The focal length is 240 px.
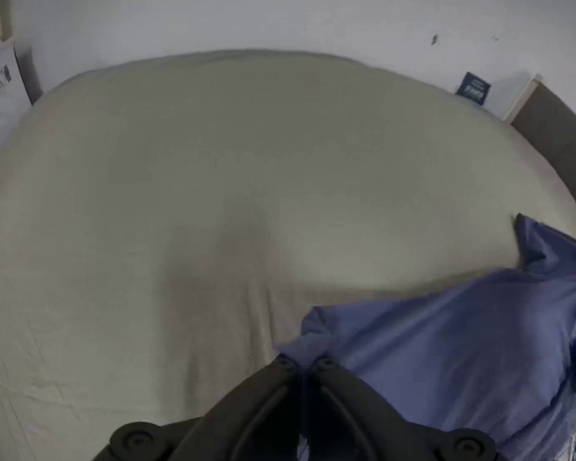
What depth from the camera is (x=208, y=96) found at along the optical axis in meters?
0.391

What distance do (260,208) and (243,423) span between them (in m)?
0.216

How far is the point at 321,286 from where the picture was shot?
0.703 ft

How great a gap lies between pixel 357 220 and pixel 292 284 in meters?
0.110

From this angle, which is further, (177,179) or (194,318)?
(177,179)

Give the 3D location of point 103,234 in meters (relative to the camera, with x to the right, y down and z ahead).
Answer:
(-0.211, -0.001, 0.217)

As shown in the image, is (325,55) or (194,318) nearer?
(194,318)

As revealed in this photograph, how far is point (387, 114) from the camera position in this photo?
433 mm

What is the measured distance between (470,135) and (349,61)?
452mm

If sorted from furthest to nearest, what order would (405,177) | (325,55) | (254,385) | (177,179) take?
(325,55)
(405,177)
(177,179)
(254,385)

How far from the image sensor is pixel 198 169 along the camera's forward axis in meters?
0.279

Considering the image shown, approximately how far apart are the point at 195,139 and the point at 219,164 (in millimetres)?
72

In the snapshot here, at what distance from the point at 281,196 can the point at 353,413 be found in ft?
0.767

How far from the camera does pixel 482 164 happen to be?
40.4 cm

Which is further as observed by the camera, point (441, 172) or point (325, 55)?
point (325, 55)

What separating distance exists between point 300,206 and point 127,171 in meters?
0.238

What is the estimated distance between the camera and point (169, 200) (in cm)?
24.9

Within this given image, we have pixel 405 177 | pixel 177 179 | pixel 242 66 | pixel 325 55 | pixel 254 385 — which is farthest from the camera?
pixel 325 55

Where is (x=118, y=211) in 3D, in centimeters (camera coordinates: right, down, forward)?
(-20.2, -2.7, 23.5)

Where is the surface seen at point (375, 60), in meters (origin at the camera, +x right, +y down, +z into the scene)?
(0.303, -0.635, 0.682)

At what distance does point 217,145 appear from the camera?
30.8cm

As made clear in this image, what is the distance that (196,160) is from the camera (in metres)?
0.287

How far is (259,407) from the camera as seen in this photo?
6.3 cm
